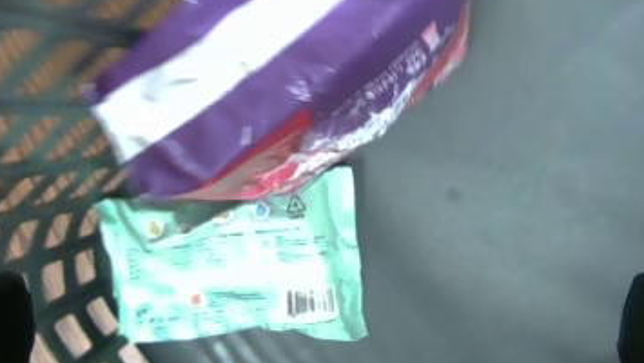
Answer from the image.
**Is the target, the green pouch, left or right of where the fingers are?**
left

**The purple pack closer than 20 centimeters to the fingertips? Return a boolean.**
true

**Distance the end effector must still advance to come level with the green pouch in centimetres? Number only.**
15.4

